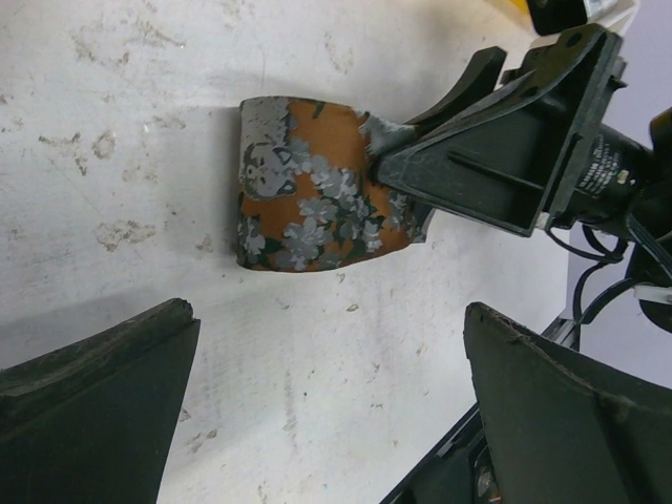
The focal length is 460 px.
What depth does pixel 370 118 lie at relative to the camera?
0.630 feet

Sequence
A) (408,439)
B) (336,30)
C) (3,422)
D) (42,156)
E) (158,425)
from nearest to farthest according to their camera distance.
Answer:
1. (3,422)
2. (158,425)
3. (42,156)
4. (336,30)
5. (408,439)

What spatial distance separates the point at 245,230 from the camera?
18.7cm

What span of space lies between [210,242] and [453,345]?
26.6cm

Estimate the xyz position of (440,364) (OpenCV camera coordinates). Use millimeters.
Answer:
(88, 95, 380)

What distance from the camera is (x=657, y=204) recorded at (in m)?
0.257

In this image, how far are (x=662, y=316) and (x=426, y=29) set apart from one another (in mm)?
242

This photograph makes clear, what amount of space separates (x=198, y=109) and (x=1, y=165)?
7.4 cm

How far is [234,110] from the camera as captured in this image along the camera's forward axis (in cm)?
20.2

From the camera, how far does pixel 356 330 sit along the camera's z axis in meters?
0.286

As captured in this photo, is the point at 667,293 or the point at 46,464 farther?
the point at 667,293

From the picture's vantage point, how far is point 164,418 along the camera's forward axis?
123 millimetres

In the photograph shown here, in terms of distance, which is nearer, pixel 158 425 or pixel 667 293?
pixel 158 425

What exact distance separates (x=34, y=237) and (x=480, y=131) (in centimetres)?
18.5

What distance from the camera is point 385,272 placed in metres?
0.304

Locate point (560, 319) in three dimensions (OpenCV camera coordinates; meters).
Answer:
(0.342, 0.103, 0.683)

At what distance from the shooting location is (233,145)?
20.3 centimetres
